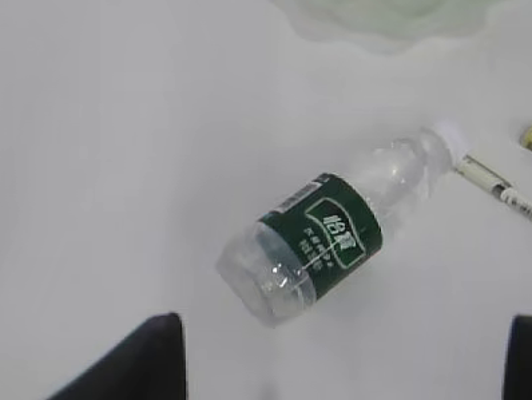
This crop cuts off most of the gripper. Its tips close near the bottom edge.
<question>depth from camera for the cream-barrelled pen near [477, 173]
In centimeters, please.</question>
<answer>45.5</answer>
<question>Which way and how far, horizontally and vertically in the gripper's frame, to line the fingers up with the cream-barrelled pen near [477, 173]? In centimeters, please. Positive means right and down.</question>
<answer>9.9, 8.0</answer>
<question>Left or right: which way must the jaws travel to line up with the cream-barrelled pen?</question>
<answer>right</answer>
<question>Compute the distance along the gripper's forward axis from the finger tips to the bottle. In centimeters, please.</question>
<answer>23.4</answer>
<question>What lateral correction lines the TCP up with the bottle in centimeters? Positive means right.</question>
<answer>-0.9</answer>
